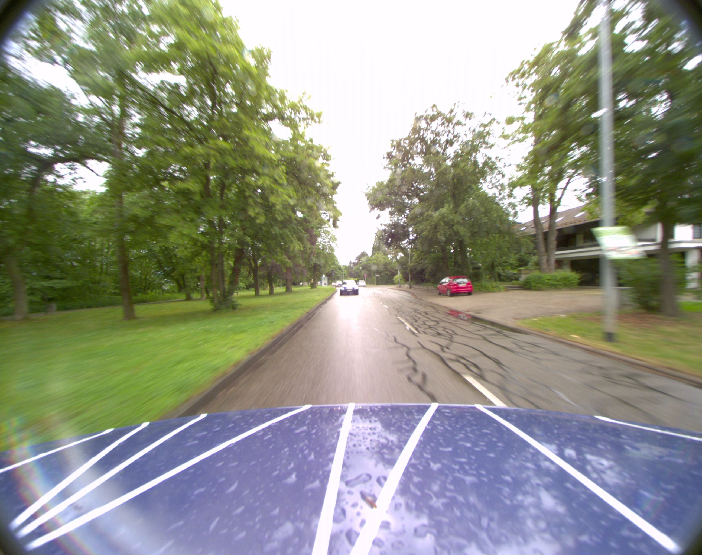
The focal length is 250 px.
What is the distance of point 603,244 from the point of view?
5.38 meters

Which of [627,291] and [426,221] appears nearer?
[627,291]

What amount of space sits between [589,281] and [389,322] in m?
20.9

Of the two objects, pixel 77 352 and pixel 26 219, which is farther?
pixel 26 219

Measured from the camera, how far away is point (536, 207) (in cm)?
1964

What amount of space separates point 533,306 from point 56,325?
23.7m

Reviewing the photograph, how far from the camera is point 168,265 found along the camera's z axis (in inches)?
972

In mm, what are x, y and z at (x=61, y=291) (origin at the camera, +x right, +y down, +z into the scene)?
(-23293, 937, 19716)

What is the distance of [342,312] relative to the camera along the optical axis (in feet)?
40.3

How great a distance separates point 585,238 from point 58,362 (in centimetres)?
3766

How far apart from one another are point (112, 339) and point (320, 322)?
260 inches

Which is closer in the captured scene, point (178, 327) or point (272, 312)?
point (178, 327)

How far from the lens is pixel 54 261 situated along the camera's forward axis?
14766mm

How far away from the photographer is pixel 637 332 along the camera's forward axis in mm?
6485

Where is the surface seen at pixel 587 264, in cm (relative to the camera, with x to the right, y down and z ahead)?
(1902, -128, 1997)

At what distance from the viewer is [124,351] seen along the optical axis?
5878mm

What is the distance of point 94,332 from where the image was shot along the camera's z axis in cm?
1003

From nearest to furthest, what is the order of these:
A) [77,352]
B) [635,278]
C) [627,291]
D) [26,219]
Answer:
[77,352] < [635,278] < [627,291] < [26,219]

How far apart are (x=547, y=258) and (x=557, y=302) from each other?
29.3 ft

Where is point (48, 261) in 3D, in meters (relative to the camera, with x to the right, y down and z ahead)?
(-18.69, -1.17, 15.15)

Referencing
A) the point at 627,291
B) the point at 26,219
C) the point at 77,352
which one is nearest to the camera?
the point at 77,352

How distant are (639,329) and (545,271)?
573 inches

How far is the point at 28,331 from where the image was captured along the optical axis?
11.2 metres
